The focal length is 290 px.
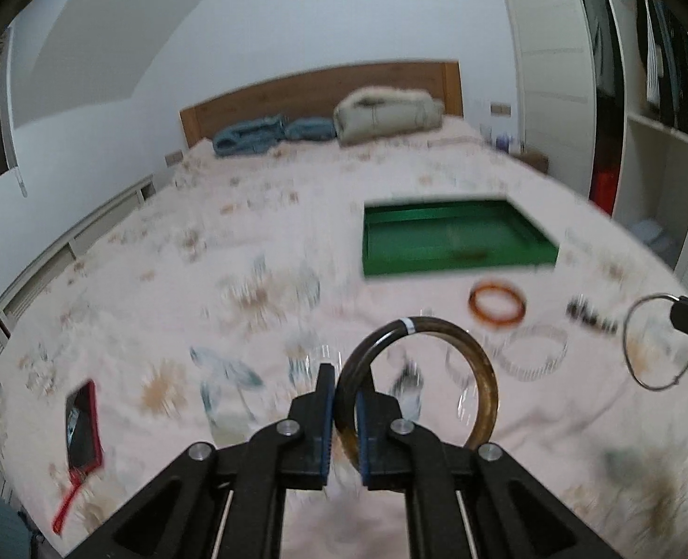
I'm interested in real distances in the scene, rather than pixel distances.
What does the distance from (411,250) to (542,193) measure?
48.8 cm

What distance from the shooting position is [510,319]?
29.4cm

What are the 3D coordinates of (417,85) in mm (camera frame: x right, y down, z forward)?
(456, -1229, 1467)

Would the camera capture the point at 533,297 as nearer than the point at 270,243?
Yes

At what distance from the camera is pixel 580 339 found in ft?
0.81

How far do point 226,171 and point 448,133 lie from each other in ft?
3.69

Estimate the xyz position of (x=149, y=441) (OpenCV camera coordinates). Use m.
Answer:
(-0.207, 0.168, 0.217)

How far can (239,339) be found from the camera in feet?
1.09

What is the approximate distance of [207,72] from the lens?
4.674 ft

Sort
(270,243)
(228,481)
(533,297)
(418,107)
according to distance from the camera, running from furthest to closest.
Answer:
(418,107)
(270,243)
(533,297)
(228,481)

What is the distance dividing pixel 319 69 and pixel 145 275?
5.286 feet

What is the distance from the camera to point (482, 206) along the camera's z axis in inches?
20.99

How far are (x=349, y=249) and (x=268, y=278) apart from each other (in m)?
0.14

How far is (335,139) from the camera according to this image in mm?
1403

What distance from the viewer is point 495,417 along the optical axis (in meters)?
0.11

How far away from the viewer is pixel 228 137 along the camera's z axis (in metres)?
1.35

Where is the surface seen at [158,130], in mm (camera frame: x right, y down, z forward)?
(-1398, -1156, 1633)

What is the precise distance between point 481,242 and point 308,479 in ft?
1.52

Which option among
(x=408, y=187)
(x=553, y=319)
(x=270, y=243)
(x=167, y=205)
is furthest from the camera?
(x=167, y=205)

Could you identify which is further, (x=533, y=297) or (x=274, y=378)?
(x=533, y=297)

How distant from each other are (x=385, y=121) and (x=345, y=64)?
67.1cm

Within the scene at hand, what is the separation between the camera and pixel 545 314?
0.29m

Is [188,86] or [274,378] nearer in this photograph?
[274,378]
